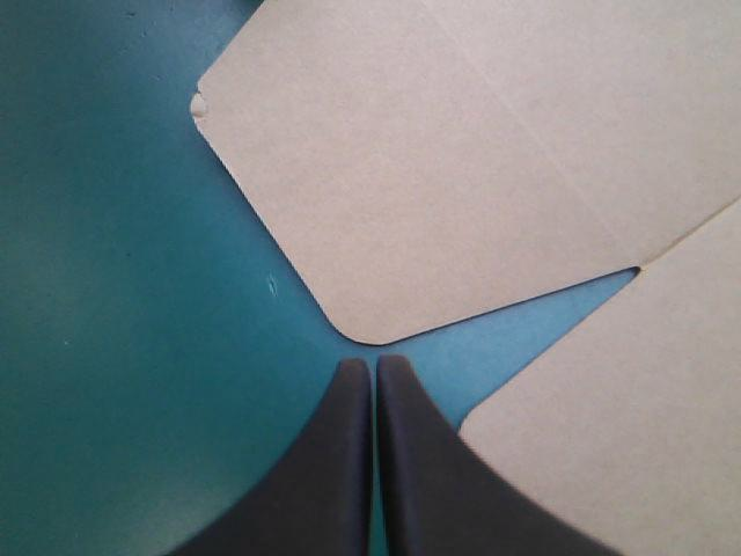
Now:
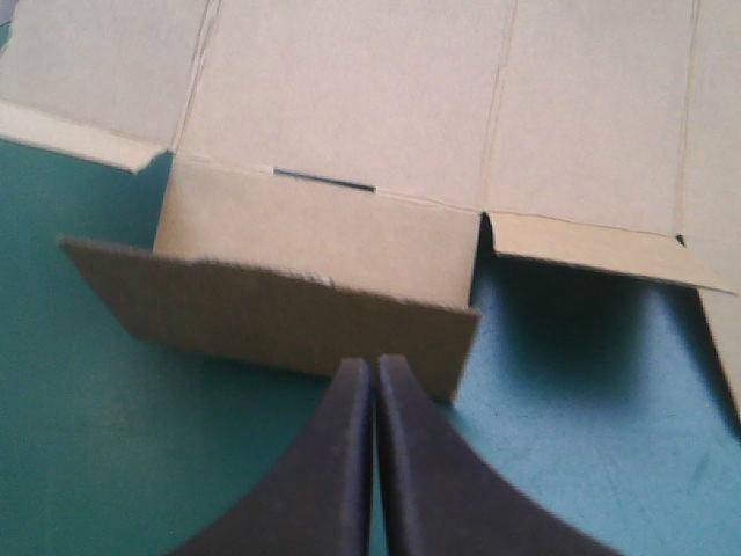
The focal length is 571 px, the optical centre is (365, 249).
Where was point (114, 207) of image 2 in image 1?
out of view
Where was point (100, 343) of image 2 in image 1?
out of view
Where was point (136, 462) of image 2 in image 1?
out of view
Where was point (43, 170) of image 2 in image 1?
out of view
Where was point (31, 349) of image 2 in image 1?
out of view
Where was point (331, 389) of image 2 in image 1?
on the gripper
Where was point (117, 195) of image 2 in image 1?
out of view
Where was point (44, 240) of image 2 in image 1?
out of view
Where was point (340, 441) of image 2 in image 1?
on the gripper
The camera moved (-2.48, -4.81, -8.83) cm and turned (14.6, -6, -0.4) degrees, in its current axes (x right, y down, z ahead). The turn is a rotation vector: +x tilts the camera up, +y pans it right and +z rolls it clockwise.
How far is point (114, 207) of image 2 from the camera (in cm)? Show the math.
Match in image 1: out of view, so can't triangulate
Estimated depth ≈ 42.1 cm
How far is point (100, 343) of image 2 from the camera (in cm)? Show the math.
Match in image 1: out of view, so can't triangulate
Estimated depth ≈ 36.5 cm
